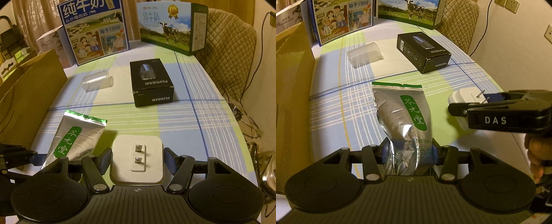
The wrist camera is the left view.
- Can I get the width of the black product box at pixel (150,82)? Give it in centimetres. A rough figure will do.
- ~8 centimetres
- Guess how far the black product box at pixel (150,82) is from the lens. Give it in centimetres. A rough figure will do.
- ~24 centimetres
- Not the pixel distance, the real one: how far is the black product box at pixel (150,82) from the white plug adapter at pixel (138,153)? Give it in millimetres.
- ~161 millimetres
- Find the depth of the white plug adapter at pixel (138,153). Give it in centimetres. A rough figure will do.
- ~12 centimetres
